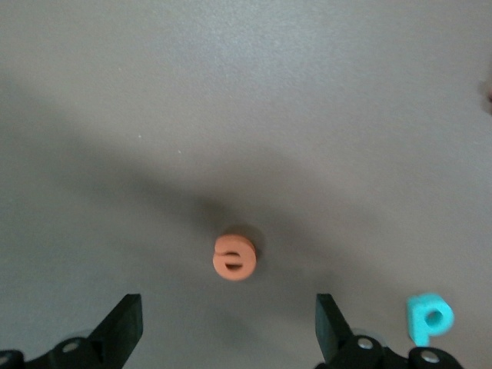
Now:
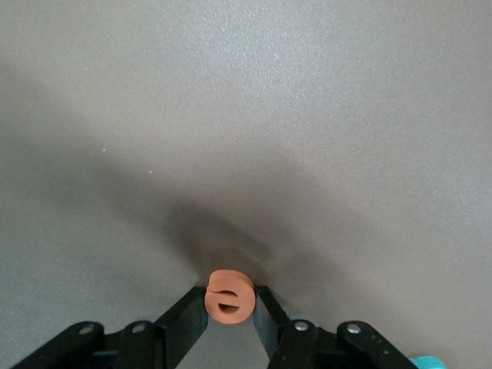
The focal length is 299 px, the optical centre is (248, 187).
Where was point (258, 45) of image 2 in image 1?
[261, 35]
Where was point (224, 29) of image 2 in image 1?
[231, 24]
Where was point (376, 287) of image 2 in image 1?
[379, 236]
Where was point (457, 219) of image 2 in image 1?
[447, 171]
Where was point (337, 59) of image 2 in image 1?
[329, 40]
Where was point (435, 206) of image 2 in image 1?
[426, 161]
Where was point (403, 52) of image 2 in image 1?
[387, 28]
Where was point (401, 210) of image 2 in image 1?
[396, 167]
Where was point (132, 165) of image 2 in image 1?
[163, 147]
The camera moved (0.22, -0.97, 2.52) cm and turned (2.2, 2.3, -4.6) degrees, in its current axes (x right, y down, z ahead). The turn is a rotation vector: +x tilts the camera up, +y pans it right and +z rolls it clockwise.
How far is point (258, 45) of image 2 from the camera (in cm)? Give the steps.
Same point in image 1: (261, 35)
Lens distortion: small
With the camera's turn undone = (261, 35) rotated by (-2.2, -2.3, 4.6) degrees = (260, 50)
Disparity in y = 50 - 45 = 5 px, too small to triangulate
Depth by eye ≈ 12.7 cm
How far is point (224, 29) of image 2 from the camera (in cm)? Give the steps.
Same point in image 1: (231, 24)
Lens distortion: small
With the camera's turn undone = (231, 24) rotated by (-2.2, -2.3, 4.6) degrees = (232, 37)
Disparity in x = 232 - 224 = 8 px, too small to triangulate
Depth by eye ≈ 12.5 cm
